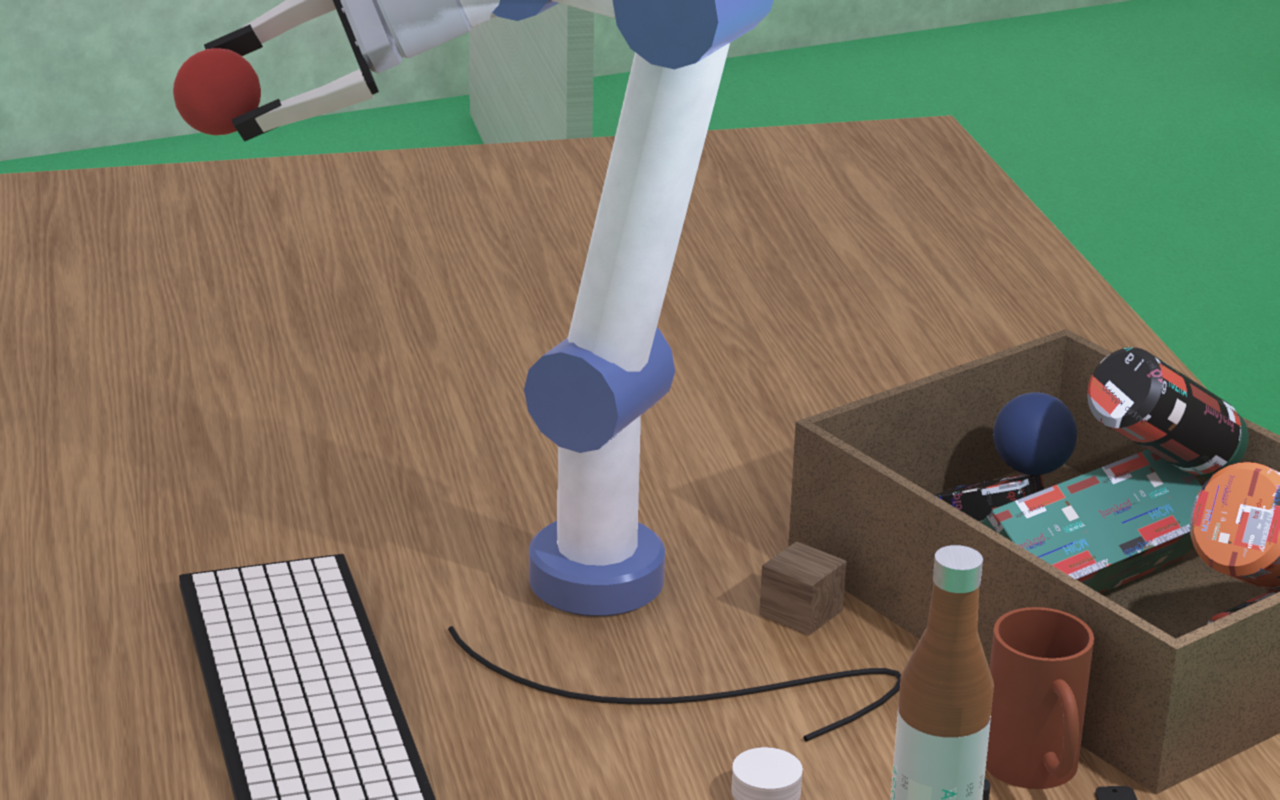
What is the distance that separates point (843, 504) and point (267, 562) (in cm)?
45.9

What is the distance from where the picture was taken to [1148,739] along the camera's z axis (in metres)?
1.756

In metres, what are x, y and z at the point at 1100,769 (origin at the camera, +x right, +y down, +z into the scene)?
(0.325, 0.261, 1.789)

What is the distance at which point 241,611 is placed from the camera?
1.917 metres

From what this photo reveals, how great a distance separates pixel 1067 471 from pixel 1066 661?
0.474 m

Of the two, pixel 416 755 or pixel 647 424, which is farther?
pixel 647 424

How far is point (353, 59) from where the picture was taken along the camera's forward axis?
462.2cm

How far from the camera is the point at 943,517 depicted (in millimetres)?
1874

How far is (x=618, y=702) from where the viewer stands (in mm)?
1846

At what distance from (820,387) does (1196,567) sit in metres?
0.421

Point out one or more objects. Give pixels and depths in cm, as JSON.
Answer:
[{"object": "block", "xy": [802, 588], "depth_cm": 192.2}]

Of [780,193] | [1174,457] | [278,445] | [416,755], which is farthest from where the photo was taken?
[780,193]

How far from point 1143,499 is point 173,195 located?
1.167 meters

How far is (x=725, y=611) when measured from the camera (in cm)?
196.5

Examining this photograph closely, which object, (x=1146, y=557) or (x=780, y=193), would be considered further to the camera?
(x=780, y=193)

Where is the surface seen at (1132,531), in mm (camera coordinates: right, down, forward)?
(380, 101, 1952)

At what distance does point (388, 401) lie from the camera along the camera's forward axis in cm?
226.6

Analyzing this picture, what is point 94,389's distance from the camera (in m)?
2.274
